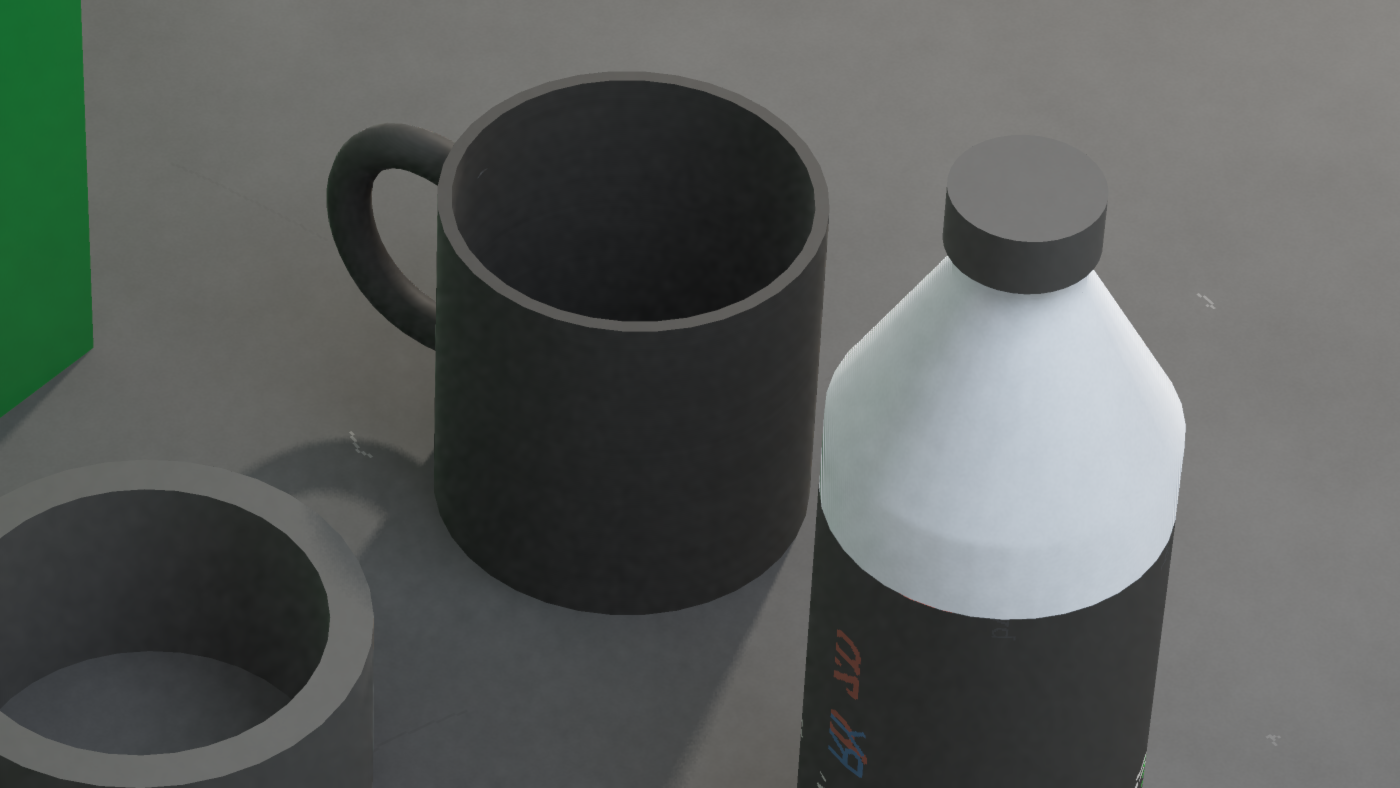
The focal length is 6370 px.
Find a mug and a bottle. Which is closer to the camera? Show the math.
Mug: at (604, 408), depth ≈ 132.7 cm
Bottle: at (994, 507), depth ≈ 119.3 cm
Depths: 119.3 < 132.7
Closer to the camera: bottle
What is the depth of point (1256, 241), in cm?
146.4
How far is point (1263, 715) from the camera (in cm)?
135.4
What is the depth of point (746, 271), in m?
1.394
